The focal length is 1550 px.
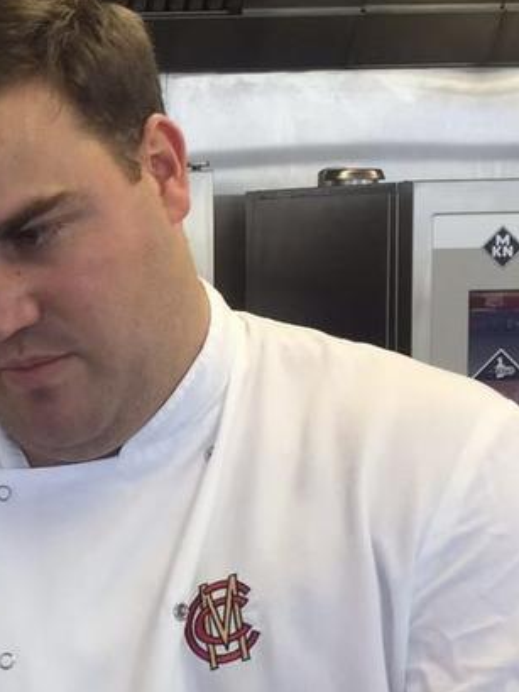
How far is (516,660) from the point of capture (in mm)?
1207

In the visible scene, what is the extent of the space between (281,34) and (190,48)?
19cm

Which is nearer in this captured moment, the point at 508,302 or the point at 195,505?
the point at 195,505

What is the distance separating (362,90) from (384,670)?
7.18 ft

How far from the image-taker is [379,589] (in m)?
1.27

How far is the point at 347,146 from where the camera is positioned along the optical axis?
10.8 feet

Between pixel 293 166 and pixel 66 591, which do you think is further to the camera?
pixel 293 166

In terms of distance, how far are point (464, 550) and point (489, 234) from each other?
4.71ft

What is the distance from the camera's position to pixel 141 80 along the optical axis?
130cm

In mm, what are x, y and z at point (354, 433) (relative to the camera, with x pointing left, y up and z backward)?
(-82, -76, -1347)

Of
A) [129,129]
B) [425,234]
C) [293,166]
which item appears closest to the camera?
[129,129]

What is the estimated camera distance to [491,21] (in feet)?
10.6

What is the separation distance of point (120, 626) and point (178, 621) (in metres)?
0.06

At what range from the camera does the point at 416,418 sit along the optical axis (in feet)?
4.36

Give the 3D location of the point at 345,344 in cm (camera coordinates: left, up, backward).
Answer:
(-8, 0, -146)

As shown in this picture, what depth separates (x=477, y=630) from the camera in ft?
4.01

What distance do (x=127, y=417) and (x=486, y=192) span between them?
4.58 feet

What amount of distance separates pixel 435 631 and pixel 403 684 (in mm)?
56

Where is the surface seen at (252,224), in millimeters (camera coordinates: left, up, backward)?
(14, 250, -3177)

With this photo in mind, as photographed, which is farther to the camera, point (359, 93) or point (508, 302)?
point (359, 93)

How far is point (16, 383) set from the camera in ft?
4.25

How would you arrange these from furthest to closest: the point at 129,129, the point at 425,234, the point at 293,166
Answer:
the point at 293,166, the point at 425,234, the point at 129,129

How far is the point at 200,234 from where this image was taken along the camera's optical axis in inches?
105
